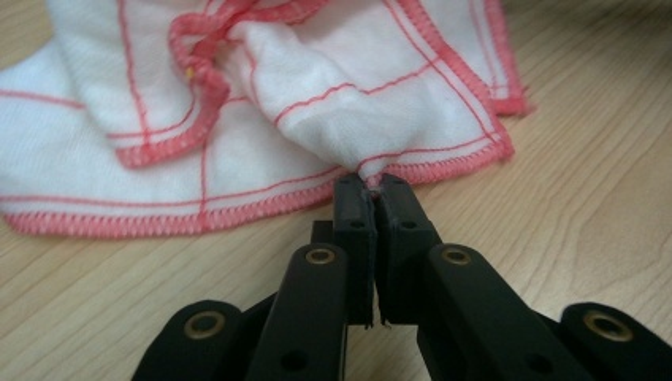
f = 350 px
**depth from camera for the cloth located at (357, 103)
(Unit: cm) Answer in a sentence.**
I'd estimate 10.3 cm.

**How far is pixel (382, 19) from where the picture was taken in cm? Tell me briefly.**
Close to 13.3 cm.

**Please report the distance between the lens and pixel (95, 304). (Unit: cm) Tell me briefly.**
10.3 cm, roughly.

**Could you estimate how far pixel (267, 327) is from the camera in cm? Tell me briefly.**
Maybe 5.2 cm.

